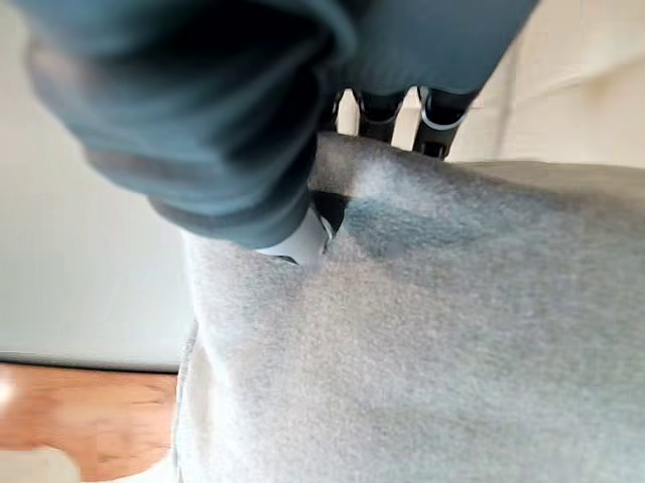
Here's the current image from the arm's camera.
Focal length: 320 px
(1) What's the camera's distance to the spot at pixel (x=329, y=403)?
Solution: Close to 10.8 centimetres.
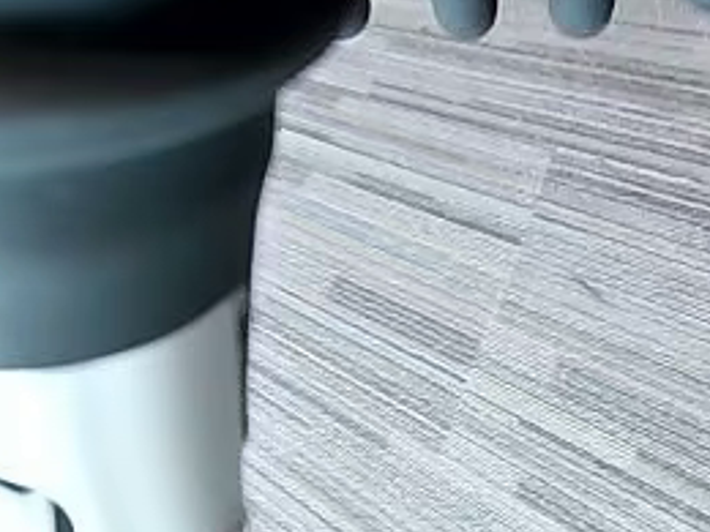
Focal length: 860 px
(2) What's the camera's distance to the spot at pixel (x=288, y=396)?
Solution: Close to 87.7 centimetres.
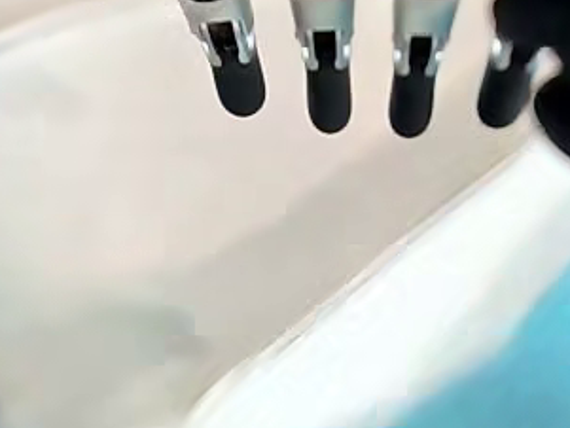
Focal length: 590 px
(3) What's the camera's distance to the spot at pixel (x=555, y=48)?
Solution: Close to 5.8 centimetres.
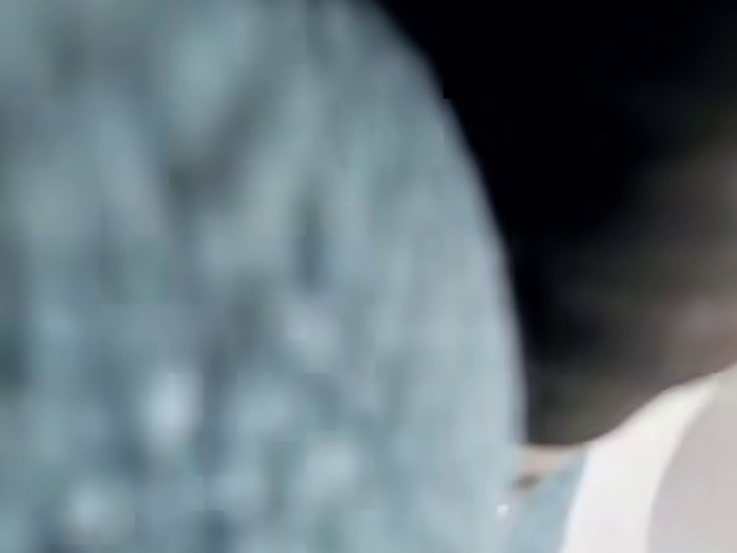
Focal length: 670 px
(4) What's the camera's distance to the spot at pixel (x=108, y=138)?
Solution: Close to 9.1 centimetres.
